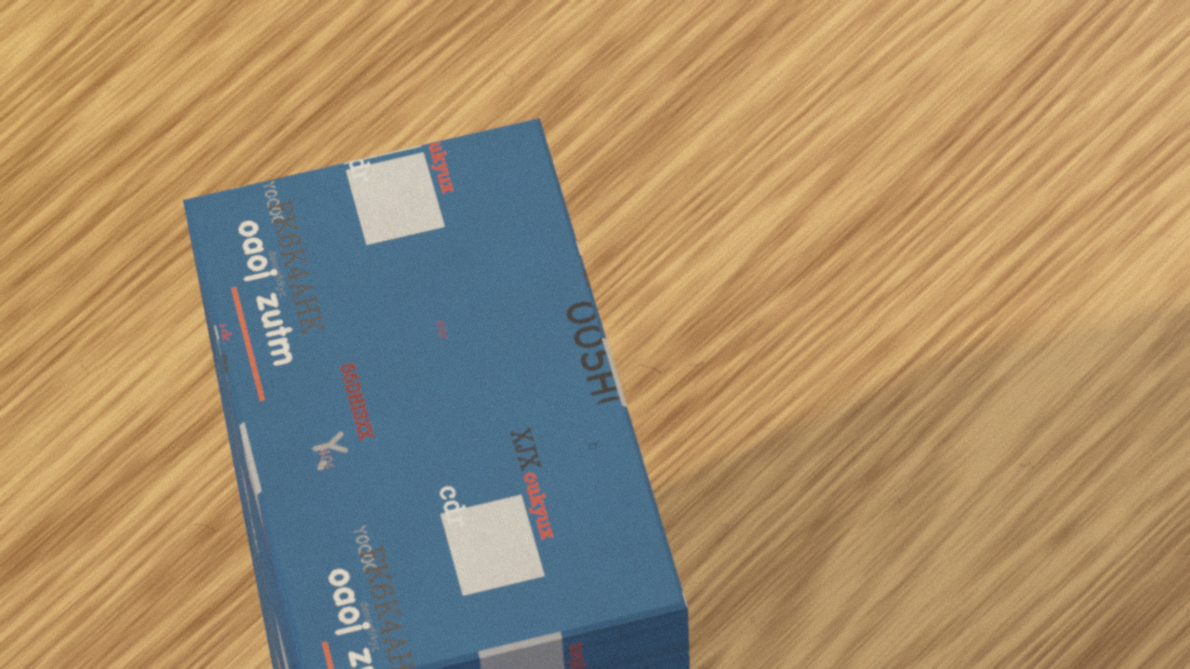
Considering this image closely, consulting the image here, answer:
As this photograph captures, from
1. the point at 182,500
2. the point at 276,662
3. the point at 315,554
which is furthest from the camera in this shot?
the point at 182,500

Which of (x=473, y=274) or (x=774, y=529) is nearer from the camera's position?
(x=473, y=274)

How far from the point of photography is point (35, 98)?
0.994 metres

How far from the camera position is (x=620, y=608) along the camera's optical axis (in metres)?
0.739

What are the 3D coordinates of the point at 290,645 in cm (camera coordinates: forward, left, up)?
(76.3, 4.9, -5.0)

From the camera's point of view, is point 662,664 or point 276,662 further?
point 276,662

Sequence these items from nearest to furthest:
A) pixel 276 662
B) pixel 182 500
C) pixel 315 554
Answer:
pixel 315 554
pixel 276 662
pixel 182 500

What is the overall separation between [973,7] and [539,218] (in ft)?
0.801

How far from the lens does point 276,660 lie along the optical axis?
877 millimetres

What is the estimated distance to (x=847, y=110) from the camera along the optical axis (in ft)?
3.236

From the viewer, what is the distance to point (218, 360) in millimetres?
797

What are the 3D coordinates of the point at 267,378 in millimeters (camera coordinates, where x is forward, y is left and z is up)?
(762, 52, -7)

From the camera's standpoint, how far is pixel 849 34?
3.268ft

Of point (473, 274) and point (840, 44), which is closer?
point (473, 274)

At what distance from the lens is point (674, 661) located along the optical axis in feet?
2.472

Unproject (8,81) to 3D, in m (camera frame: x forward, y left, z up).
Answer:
(0.997, 0.122, 0.053)

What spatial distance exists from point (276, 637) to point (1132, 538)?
18.6cm

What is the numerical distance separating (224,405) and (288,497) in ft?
0.244

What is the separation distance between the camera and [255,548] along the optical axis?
33.17 inches

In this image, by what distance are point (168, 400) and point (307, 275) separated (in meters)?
0.188

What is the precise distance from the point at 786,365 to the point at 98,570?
14.2 cm

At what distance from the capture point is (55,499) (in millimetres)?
944

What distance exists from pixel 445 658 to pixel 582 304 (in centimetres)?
6.7
